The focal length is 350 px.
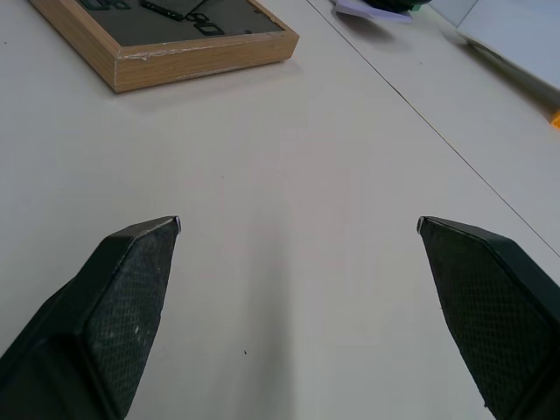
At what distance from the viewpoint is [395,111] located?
0.309 m

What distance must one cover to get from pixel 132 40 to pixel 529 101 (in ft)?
1.811

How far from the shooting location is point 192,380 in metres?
0.118

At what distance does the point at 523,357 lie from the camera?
0.060m

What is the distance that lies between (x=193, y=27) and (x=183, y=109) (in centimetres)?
5.8

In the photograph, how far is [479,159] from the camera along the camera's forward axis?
12.33 inches

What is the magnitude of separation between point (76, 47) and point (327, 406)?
0.222 metres

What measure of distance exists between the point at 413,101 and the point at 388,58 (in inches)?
3.06

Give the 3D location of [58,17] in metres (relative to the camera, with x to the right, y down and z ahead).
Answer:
(-0.122, -0.108, 0.191)

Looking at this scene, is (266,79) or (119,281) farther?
(266,79)

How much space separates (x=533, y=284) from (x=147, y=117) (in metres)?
0.185

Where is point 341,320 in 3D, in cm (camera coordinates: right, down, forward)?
(3.0, 5.0, 15.6)

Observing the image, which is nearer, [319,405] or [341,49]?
[319,405]

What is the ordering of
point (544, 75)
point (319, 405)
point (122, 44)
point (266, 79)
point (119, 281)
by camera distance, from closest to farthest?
point (119, 281), point (319, 405), point (122, 44), point (266, 79), point (544, 75)

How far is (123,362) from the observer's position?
0.213 feet

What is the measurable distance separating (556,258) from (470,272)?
254mm

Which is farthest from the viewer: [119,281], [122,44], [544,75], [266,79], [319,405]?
[544,75]

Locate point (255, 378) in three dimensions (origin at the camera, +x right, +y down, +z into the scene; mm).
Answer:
(-7, 63, 127)

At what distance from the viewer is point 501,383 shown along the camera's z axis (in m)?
0.065

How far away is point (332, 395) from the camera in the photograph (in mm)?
134

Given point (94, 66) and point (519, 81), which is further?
point (519, 81)

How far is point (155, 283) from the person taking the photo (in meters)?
0.082

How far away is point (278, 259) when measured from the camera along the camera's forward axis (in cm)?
16.4
